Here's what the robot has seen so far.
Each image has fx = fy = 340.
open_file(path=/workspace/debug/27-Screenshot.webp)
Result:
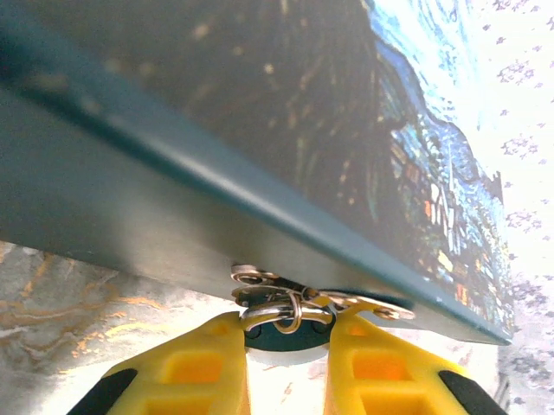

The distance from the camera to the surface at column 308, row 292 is 7cm.
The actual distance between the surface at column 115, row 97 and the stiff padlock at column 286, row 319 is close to 6cm.
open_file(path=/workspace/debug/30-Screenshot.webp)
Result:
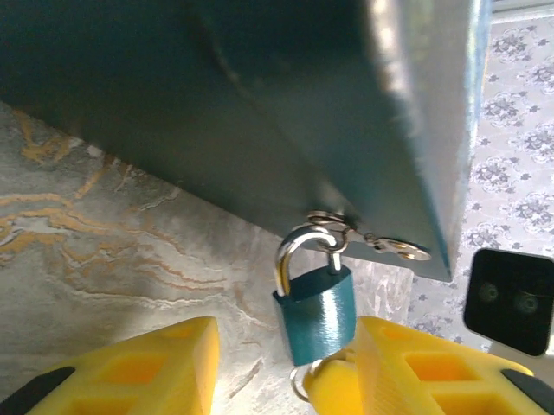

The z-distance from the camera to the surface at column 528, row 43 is 58cm.
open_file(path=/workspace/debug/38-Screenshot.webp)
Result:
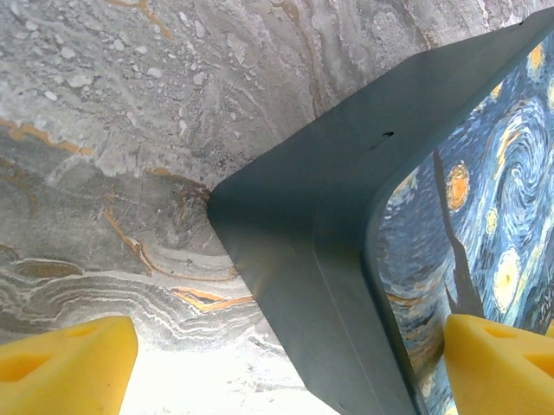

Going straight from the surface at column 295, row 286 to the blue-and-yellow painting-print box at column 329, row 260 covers 3cm.
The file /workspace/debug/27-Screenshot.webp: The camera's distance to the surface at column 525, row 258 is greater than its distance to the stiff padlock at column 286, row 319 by 45cm.
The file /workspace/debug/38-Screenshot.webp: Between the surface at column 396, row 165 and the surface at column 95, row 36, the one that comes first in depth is the surface at column 396, row 165.
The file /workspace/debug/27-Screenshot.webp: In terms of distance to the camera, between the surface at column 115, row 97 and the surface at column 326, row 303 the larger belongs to the surface at column 326, row 303.
